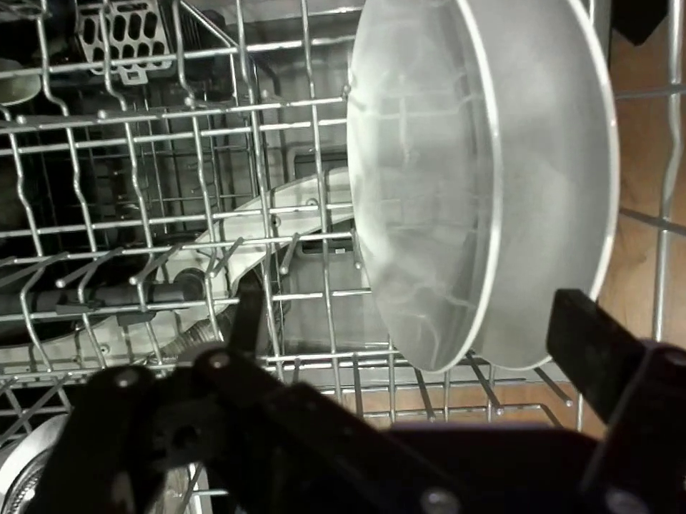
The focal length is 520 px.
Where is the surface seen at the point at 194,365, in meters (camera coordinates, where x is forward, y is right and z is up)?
(0.112, -0.032, -0.024)

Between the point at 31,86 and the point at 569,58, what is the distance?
380 mm

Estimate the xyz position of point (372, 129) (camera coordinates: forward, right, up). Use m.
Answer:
(0.289, 0.016, 0.070)

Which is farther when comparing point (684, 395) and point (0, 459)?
point (0, 459)

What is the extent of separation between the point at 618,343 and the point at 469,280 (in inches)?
3.53

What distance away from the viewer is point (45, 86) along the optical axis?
1.113ft

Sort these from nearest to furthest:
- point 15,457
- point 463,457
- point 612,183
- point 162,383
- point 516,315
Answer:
point 463,457 → point 162,383 → point 612,183 → point 516,315 → point 15,457

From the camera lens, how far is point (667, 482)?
0.074 meters

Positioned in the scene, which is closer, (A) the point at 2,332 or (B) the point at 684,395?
(B) the point at 684,395

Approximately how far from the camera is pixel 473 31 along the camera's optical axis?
0.176 meters

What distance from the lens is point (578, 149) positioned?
0.191 m

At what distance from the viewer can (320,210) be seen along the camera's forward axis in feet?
1.217

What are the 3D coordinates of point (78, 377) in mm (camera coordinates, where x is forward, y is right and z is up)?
(403, -210, -95)

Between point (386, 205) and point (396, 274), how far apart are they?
0.040 m

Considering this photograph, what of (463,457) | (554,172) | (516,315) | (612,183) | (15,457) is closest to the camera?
(463,457)

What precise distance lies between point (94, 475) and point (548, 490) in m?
0.071

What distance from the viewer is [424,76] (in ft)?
0.778

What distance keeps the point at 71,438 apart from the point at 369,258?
0.833 ft

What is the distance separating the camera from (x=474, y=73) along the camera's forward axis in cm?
18.2

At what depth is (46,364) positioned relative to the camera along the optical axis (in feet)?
1.262

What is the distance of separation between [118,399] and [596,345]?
11.5 centimetres

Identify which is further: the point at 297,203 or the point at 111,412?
the point at 297,203

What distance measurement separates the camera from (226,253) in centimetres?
36.3
